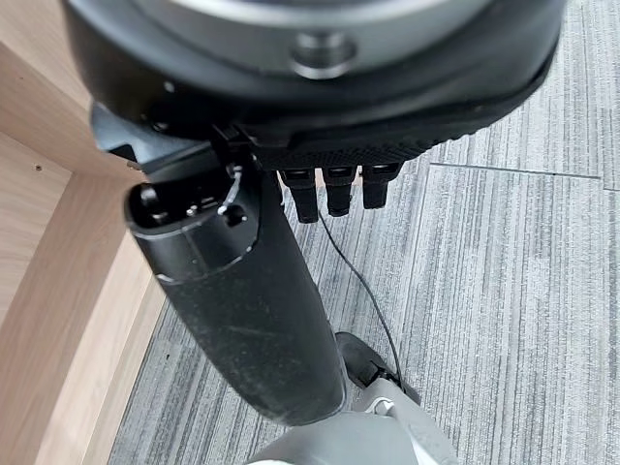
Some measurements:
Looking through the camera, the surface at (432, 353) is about 537 mm away.
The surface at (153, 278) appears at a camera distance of 613 mm.
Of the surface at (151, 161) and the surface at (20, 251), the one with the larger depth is the surface at (20, 251).
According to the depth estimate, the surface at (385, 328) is 566 mm from the camera.
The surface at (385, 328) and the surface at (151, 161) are 566 mm apart.
